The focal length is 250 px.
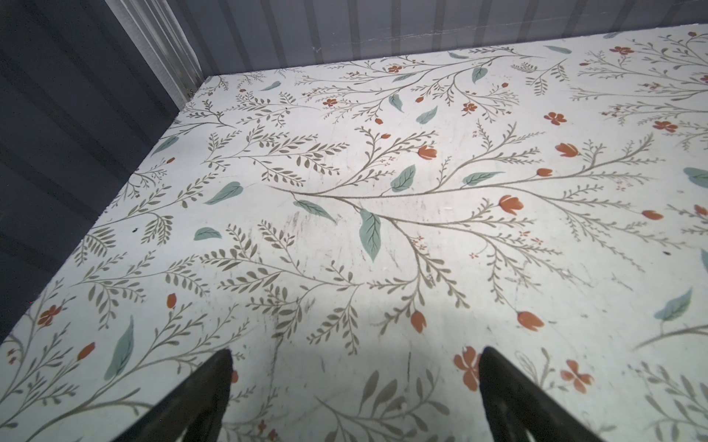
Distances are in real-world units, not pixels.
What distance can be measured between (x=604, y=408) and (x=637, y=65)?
31.2 centimetres

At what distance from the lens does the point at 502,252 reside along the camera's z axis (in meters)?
0.15

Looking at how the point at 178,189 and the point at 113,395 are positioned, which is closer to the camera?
the point at 113,395

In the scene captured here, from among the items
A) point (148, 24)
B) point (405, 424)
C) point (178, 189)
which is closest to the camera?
point (405, 424)

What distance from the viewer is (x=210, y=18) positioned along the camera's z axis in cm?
34.4

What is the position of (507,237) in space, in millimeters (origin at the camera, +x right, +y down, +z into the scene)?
(98, 10, 158)

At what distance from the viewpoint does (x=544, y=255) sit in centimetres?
14.9

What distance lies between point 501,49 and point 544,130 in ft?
0.49

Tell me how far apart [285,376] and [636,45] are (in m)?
0.44

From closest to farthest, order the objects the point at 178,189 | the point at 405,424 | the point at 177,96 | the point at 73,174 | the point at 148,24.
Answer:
the point at 405,424 → the point at 178,189 → the point at 73,174 → the point at 148,24 → the point at 177,96

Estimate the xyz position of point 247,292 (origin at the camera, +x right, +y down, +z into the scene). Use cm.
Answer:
(-6.8, 4.3, 15.8)

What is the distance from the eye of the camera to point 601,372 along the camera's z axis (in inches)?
4.50

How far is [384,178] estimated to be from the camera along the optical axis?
0.20 meters

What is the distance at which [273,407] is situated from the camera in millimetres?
122

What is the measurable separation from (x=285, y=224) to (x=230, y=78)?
268mm

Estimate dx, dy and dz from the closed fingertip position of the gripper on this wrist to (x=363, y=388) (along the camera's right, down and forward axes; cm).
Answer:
(0.5, 2.6, 2.8)

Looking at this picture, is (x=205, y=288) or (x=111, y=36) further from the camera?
(x=111, y=36)

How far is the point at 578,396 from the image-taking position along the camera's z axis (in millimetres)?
111

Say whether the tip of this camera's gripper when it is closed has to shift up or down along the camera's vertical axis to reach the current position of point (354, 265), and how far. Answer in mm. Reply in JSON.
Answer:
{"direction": "up", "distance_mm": 24}

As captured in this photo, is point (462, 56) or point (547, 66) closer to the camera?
point (547, 66)

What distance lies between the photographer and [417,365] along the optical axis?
0.12 meters

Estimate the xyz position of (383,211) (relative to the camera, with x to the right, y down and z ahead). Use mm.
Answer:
(21, -7, 182)

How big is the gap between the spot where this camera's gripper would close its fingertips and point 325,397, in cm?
4.3

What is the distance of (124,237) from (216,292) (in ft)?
0.35

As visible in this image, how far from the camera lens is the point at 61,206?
9.68 inches

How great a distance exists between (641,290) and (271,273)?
0.687 ft

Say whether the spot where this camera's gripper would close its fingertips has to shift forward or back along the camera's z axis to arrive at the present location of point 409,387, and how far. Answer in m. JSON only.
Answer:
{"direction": "forward", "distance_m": 0.026}
